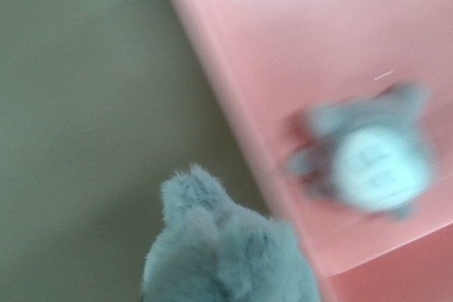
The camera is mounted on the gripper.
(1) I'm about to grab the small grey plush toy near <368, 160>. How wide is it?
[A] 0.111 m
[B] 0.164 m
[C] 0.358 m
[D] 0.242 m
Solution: [A] 0.111 m
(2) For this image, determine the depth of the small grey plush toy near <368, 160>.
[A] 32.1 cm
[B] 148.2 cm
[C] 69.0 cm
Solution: [A] 32.1 cm
